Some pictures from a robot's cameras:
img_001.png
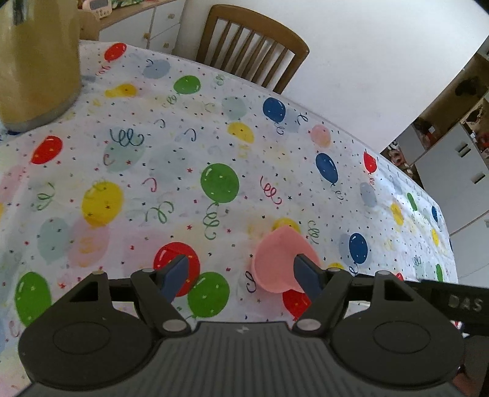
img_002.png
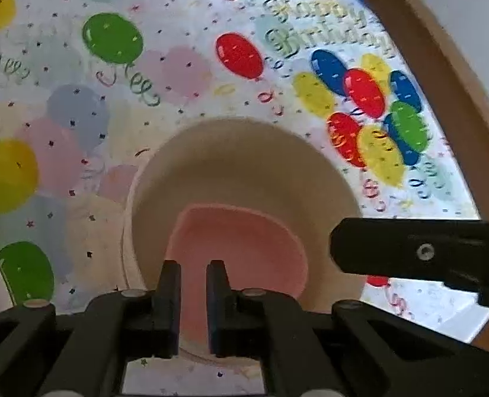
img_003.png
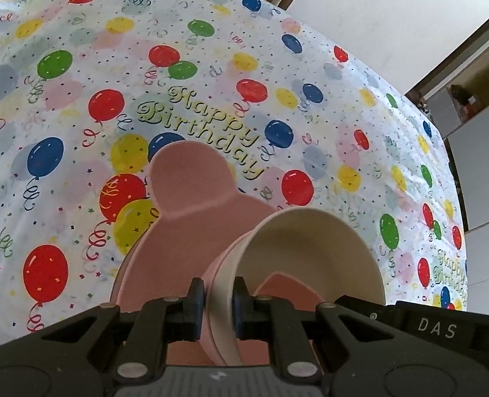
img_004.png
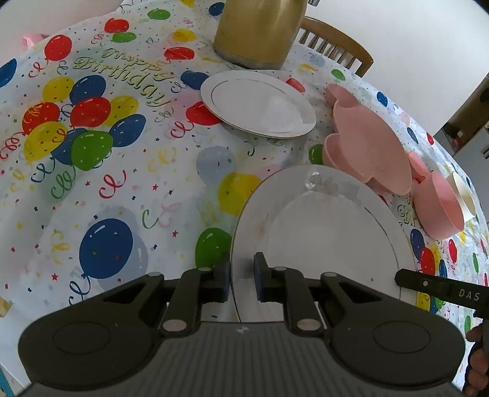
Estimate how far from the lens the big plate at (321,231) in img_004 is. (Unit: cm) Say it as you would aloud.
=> Twenty centimetres
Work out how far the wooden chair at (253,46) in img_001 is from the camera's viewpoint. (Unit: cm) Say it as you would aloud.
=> Eighty-two centimetres
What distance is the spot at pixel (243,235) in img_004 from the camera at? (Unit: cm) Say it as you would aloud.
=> Sixteen centimetres
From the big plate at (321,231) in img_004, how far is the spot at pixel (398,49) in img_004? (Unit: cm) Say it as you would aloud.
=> One hundred twenty-nine centimetres
